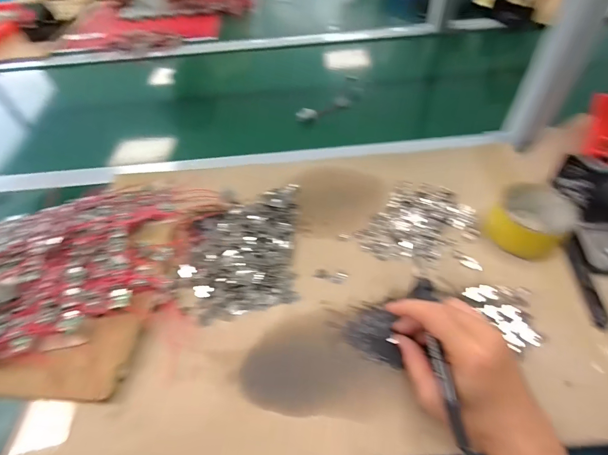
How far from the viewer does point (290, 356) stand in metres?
0.373

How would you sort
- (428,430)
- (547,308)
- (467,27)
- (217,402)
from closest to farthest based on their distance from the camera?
(428,430)
(217,402)
(547,308)
(467,27)

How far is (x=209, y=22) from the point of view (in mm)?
1037

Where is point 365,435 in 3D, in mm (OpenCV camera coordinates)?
(59, 197, 328)

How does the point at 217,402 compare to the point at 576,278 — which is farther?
the point at 576,278

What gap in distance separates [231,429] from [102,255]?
260 mm

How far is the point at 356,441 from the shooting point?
0.326 meters

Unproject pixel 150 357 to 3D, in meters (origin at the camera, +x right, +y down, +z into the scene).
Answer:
(-0.164, 0.140, 0.374)

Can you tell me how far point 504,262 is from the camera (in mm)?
422

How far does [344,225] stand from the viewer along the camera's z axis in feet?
1.546

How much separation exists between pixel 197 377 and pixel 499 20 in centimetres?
106.3

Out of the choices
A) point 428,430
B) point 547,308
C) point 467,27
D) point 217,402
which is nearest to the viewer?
point 428,430

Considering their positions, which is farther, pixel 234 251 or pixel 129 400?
pixel 234 251

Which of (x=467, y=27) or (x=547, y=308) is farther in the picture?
(x=467, y=27)

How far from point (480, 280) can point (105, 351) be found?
0.431 meters

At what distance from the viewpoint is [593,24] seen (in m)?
0.411

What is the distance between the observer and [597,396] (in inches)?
12.86

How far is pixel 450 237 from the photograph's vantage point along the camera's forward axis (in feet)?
1.479

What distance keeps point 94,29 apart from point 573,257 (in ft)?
4.097

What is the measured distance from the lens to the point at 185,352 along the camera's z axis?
377 mm

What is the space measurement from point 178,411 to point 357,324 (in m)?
0.202

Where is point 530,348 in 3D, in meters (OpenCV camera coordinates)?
(0.236, 0.127, 0.359)

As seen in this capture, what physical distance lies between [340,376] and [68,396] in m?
0.275
